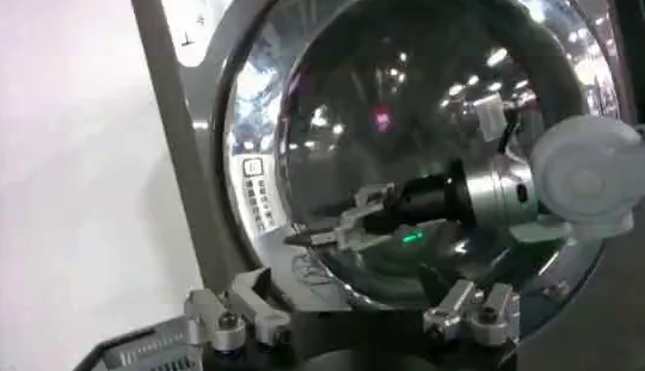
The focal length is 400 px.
### From where the camera is, is the door near <424, 116> the more distant one compared to pixel <1, 67>?
No

### If you measured straight from the door near <424, 116> to pixel <84, 105> with a ruler, what would you get, in centimetres?
121.7 centimeters

### Can you tell how far pixel <633, 26> is from the camera, in centimetres?
57.3 centimeters

### From the camera, how far is pixel <441, 97>, in centimetres?
51.5 centimeters

### What's farther from the viewpoint: pixel <51, 319> or pixel <204, 11>?
Pixel <51, 319>

### Range to pixel <440, 249>, in centimetres?
50.5 centimeters

### Based on this photo, what's the distance between pixel <440, 249> and pixel <51, 319>, in centimetres?
134.1 centimeters

### From this vantage point, how far off is pixel <84, 105>, in centimetres?
129.6 centimeters

